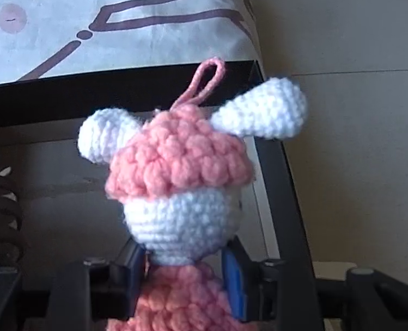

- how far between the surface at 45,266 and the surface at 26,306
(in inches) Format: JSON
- {"answer_in": 7}
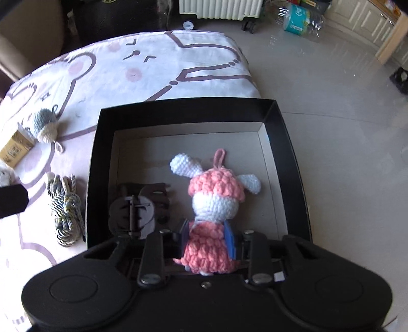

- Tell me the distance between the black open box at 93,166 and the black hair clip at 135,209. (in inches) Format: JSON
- {"answer_in": 2}
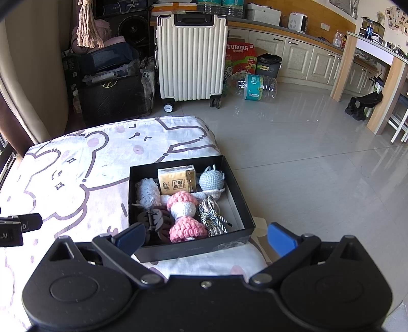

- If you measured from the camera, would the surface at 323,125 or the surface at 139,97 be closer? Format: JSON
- {"answer": "surface at 139,97"}
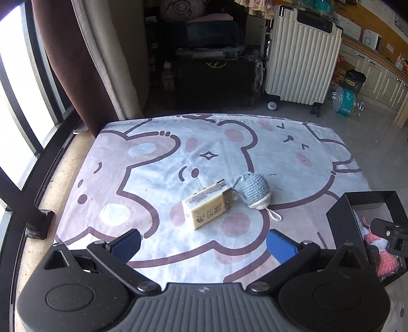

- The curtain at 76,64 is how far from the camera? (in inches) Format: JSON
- {"answer_in": 11}
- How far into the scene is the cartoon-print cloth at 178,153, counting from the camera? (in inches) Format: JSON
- {"answer_in": 16}
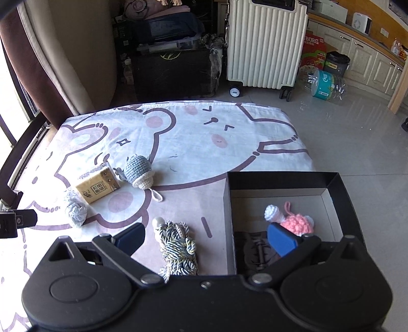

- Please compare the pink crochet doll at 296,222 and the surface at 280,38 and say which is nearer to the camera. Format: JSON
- {"answer": "pink crochet doll at 296,222"}
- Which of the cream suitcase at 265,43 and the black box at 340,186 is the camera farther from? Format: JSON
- {"answer": "cream suitcase"}
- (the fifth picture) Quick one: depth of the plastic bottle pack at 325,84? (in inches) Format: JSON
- {"answer_in": 32}
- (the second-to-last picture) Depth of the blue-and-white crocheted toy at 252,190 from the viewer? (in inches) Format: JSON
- {"answer_in": 11}
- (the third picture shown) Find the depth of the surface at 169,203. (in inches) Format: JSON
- {"answer_in": 14}
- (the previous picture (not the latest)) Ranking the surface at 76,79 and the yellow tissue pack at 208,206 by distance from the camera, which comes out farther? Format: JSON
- {"answer": "surface at 76,79"}
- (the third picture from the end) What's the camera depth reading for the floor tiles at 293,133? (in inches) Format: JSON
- {"answer_in": 37}
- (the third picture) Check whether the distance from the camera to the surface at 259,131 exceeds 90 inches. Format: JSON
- {"answer": false}
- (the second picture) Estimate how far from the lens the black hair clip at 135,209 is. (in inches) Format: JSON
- {"answer_in": 6}
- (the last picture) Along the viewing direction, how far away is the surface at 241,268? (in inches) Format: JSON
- {"answer_in": 8}
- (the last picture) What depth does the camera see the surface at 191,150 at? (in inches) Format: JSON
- {"answer_in": 15}
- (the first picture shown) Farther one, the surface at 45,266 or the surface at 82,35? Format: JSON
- {"answer": "surface at 82,35"}
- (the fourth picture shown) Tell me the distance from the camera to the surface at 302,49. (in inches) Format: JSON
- {"answer_in": 23}
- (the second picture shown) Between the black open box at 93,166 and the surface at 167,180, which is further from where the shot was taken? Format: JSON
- {"answer": "surface at 167,180"}
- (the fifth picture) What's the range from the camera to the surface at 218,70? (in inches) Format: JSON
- {"answer_in": 30}
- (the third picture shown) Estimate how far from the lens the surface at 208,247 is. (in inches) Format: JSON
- {"answer_in": 12}
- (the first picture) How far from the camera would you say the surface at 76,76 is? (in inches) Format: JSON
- {"answer_in": 9}
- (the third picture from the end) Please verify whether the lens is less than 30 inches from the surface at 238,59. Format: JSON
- {"answer": false}
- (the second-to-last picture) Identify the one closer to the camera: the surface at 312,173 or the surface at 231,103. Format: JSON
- {"answer": "surface at 312,173"}
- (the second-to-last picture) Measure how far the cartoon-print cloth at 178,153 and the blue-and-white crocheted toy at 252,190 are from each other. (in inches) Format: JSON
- {"answer_in": 7}
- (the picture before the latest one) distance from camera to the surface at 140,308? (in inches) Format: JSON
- {"answer_in": 2}
